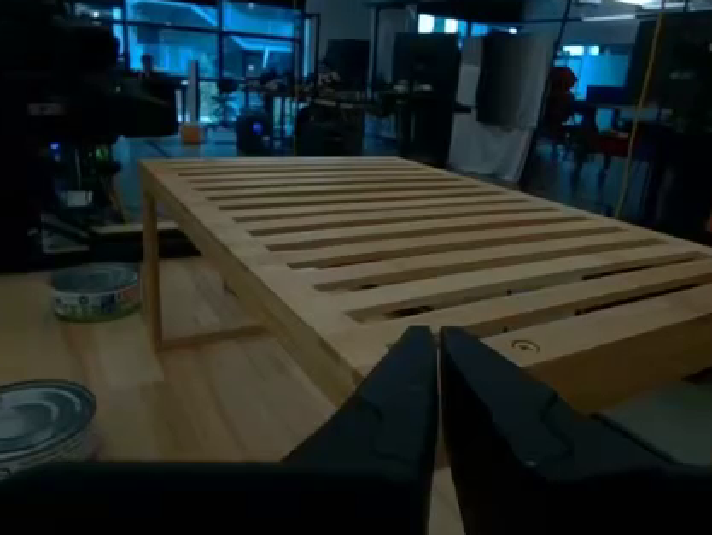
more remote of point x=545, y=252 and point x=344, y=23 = point x=344, y=23
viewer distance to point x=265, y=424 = 0.41 metres
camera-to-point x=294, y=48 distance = 4.51 metres
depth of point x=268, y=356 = 0.50 metres
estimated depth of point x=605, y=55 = 4.17 metres
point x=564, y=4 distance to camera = 4.50 metres
